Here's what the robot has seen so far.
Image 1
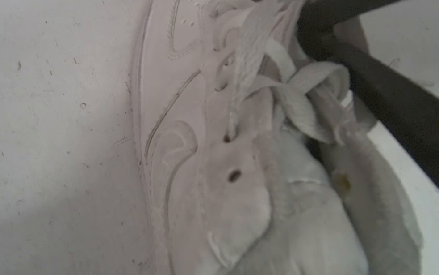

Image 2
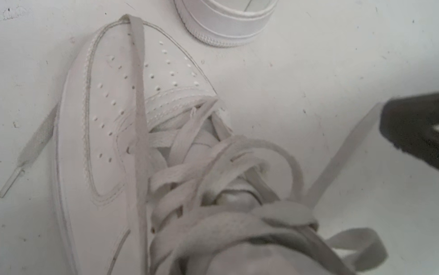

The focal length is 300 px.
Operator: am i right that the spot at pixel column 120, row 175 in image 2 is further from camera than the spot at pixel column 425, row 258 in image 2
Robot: no
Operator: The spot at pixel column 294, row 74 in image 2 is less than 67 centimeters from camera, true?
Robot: yes
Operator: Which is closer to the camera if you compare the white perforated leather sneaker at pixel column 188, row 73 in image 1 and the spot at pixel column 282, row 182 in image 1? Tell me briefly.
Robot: The spot at pixel column 282, row 182 in image 1 is closer to the camera.
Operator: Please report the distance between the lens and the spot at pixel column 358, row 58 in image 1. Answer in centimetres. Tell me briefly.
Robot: About 11.0 centimeters from the camera.
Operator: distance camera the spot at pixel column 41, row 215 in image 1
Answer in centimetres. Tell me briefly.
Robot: It's roughly 15.2 centimeters from the lens.
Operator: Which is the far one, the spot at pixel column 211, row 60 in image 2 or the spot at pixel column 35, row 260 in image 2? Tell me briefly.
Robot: The spot at pixel column 211, row 60 in image 2, by depth.
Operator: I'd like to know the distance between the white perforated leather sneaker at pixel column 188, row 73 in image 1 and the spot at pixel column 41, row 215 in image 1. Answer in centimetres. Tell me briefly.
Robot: I'd say 10.8 centimeters.
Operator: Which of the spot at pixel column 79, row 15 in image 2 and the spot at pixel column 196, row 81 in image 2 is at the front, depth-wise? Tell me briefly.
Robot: It looks like the spot at pixel column 196, row 81 in image 2 is nearer.
